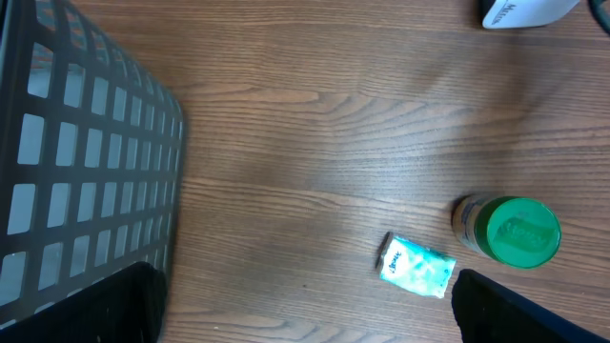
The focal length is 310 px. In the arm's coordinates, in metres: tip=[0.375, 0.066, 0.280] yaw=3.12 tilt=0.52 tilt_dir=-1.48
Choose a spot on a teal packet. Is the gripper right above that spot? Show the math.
Teal packet: at (414, 267)
Where the gripper would land: (321, 213)
Offset right in the picture ≈ 0.104 m
Offset up in the picture ≈ -0.056 m
Picture right, in the arm's axes = (cos(yaw), sin(yaw)) = (cos(3.12), sin(3.12)) = (-1.000, 0.022)
Picture up, in the arm's axes = (-sin(yaw), cos(yaw)) = (-0.022, -1.000)
Move = offset right * picture right + offset up * picture up = 0.104 * (-1.000, 0.022) + (-0.056) * (-0.022, -1.000) = (-0.103, 0.058) m
Target = tip + move = (0.375, 0.066) + (-0.103, 0.058) = (0.272, 0.124) m
Length of the move = sqrt((-0.103)^2 + 0.058^2) = 0.118 m
Lined up (within 0.02 m)? 0.118 >= 0.02, so no
